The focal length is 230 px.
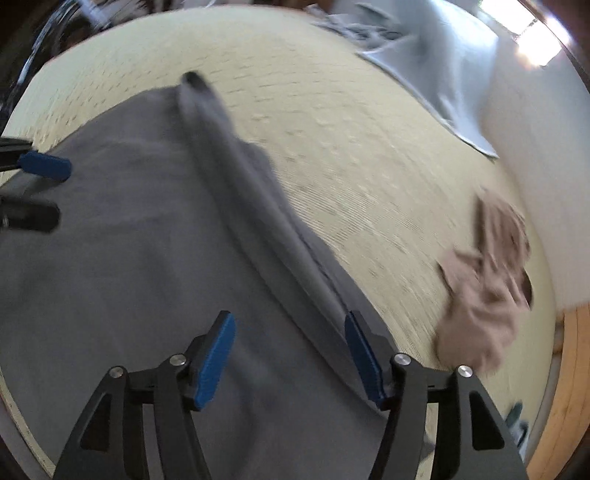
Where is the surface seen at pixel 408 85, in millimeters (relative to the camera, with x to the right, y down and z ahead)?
(305, -443, 406)

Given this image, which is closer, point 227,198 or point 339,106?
point 227,198

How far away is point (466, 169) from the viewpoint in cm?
35.7

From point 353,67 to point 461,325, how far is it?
19.94 inches

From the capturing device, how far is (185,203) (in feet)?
0.50

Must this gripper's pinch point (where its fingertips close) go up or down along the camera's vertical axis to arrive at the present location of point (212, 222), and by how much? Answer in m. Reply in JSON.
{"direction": "up", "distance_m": 0.060}

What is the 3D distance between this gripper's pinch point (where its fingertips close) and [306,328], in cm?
2.9

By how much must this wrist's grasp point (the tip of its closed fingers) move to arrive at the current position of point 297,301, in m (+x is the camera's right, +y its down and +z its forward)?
(0.003, -0.004, 0.027)

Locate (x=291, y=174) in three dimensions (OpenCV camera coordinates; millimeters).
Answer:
(0, -76, 204)

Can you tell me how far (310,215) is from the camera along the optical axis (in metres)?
0.20

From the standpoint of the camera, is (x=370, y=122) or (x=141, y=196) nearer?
(x=141, y=196)

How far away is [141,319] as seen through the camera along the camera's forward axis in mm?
122

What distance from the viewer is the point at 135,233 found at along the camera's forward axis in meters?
0.13

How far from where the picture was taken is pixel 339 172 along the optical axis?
0.727 ft

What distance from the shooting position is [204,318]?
13.6cm

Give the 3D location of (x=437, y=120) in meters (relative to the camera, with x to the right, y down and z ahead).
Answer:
(0.358, -0.329, 0.396)

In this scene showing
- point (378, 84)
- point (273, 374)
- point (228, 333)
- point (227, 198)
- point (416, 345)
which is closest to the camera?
point (228, 333)

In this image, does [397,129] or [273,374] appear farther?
[397,129]

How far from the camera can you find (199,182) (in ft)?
0.52

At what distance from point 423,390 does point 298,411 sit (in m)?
0.11

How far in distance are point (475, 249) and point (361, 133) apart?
24.4 cm

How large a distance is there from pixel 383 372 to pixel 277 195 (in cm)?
14.3

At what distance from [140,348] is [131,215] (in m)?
0.10

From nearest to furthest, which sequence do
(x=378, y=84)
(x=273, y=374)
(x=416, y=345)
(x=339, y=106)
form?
(x=273, y=374) < (x=416, y=345) < (x=339, y=106) < (x=378, y=84)

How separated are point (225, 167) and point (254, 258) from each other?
0.08m

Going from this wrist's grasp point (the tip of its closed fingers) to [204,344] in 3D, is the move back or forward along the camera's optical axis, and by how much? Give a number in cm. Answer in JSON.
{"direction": "back", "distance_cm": 4.4}

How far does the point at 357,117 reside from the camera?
271 millimetres
